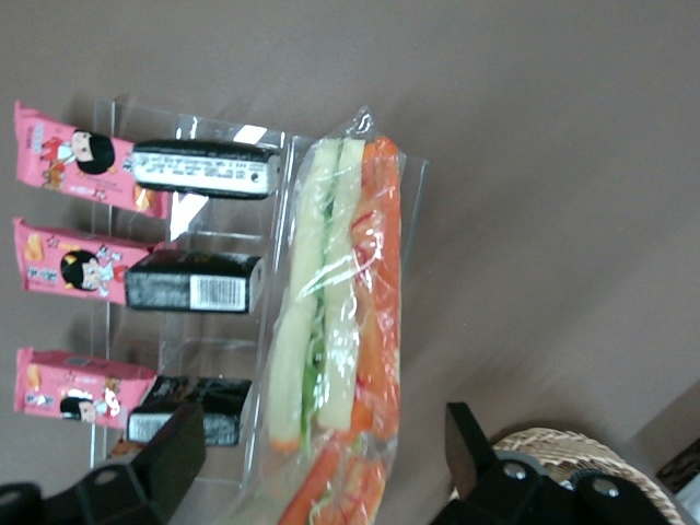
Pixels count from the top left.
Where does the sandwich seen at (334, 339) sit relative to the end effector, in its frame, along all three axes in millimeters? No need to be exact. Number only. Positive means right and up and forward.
(+1, +18, +25)
